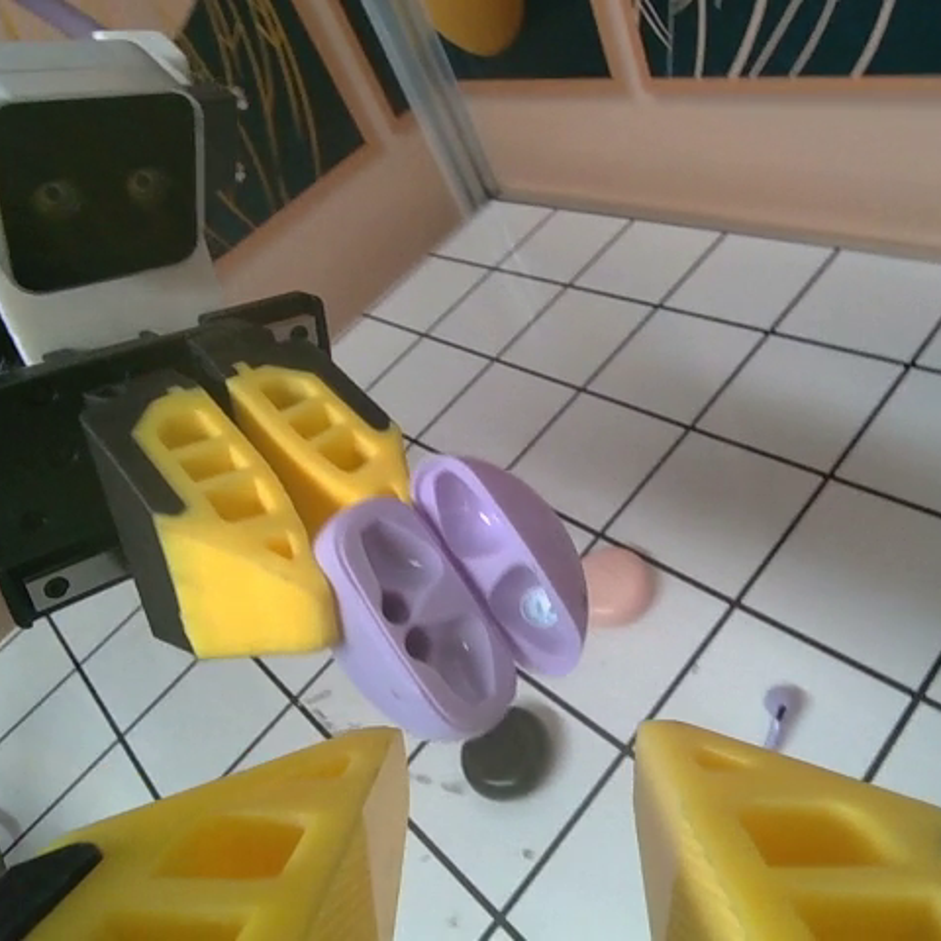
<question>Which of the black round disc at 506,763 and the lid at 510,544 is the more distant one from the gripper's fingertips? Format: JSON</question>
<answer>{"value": "black round disc"}</answer>
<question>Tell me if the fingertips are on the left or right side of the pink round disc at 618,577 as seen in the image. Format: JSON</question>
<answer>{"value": "left"}</answer>
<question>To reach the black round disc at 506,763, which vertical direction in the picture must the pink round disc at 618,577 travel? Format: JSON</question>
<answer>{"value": "down"}</answer>
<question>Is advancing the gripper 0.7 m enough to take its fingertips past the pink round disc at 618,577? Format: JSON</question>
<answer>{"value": true}</answer>
